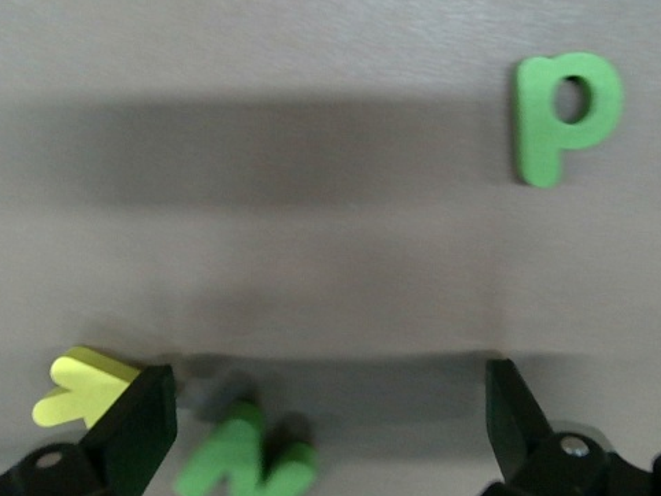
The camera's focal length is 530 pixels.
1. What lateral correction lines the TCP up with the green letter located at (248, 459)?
left 2.2cm
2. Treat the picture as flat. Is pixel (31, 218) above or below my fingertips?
above
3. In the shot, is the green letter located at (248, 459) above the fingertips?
no
